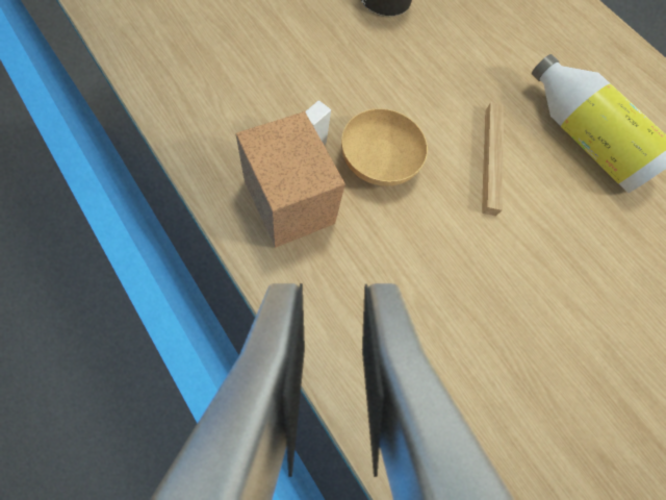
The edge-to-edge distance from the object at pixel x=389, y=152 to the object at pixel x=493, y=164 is 77 millimeters.
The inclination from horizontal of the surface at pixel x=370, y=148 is 0°.
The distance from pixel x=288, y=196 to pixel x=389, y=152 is 177 millimeters.
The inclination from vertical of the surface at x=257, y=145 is 90°.
